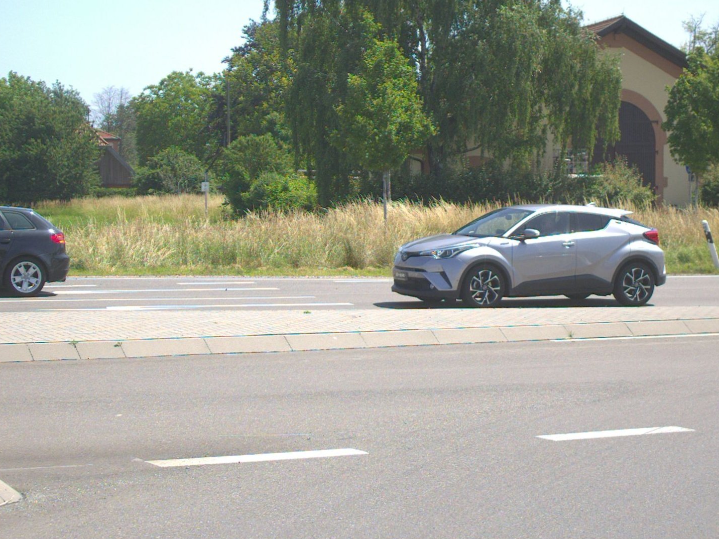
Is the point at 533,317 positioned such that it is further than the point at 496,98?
No

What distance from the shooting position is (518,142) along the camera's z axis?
2484 inches

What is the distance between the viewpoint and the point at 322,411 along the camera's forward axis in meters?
13.6

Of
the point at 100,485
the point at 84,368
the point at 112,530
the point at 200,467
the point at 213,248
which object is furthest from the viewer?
the point at 213,248

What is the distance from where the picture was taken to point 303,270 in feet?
111

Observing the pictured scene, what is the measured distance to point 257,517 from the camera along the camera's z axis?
8960mm

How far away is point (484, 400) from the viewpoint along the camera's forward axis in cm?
1464

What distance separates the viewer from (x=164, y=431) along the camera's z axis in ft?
40.4

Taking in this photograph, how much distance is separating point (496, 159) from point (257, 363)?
5451 centimetres

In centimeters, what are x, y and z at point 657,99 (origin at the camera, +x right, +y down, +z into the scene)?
(1252, -709, 7250)

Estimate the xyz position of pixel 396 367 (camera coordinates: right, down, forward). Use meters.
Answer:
(0.37, 0.97, 17.26)

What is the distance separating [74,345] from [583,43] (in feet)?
157

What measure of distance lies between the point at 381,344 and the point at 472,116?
43.2m

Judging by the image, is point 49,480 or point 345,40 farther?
point 345,40

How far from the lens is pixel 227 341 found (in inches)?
722

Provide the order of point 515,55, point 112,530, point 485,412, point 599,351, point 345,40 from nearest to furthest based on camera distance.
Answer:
point 112,530 → point 485,412 → point 599,351 → point 515,55 → point 345,40

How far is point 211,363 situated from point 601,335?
5902 mm

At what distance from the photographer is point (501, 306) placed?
25083 mm

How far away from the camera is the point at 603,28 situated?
241 ft

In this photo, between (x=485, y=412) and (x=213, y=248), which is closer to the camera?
(x=485, y=412)

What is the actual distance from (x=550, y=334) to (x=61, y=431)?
973cm

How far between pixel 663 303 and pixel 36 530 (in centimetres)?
1891

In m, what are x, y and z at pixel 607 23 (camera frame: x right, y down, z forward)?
(10.66, -10.53, 74.32)
